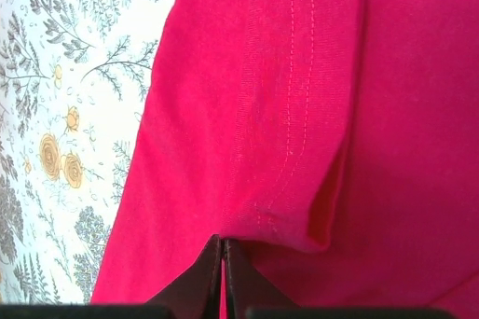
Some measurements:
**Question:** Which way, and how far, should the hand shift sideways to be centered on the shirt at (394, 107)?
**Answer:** Relative to the jaws, the side-to-side position of the shirt at (394, 107) is 5.2 centimeters right.

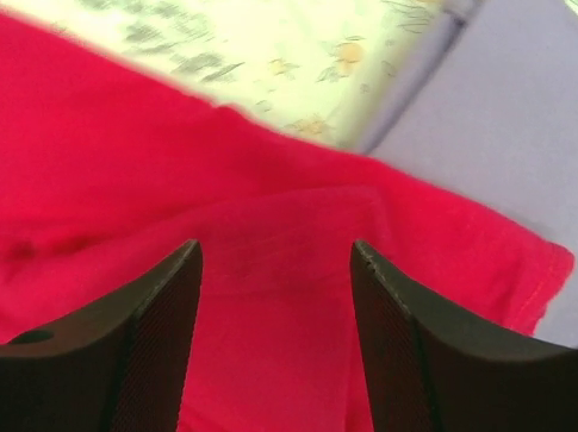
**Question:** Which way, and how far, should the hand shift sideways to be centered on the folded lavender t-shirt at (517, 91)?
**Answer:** Relative to the jaws, the side-to-side position of the folded lavender t-shirt at (517, 91) is 10.6 centimeters right.

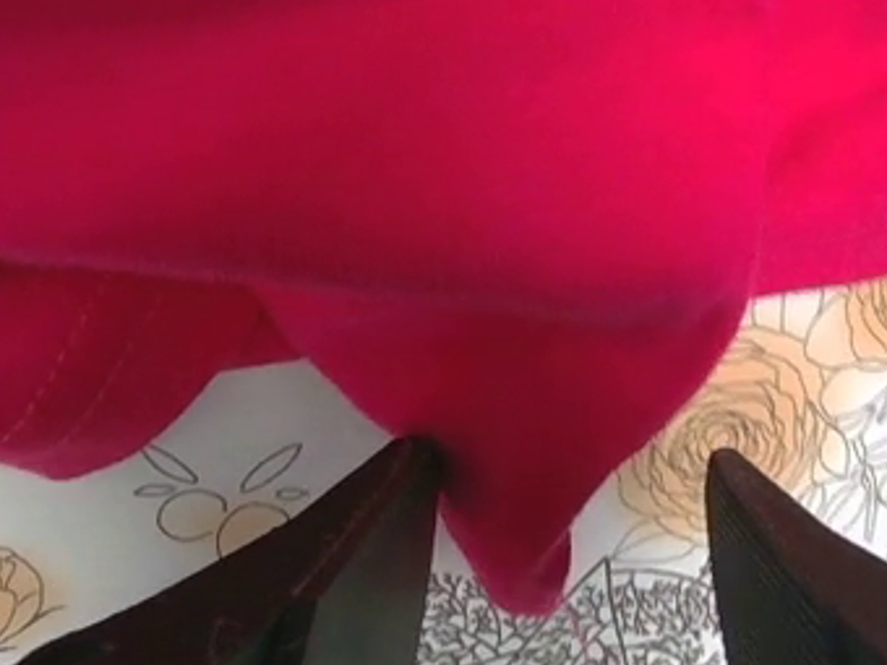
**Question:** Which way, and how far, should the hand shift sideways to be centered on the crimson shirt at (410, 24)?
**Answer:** Relative to the jaws, the side-to-side position of the crimson shirt at (410, 24) is 1.3 centimeters left.

